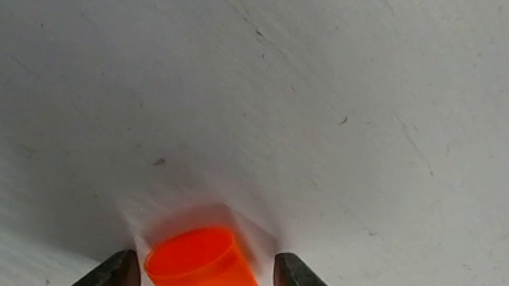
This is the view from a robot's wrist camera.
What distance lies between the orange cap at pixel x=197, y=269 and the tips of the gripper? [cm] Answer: about 1.2 cm
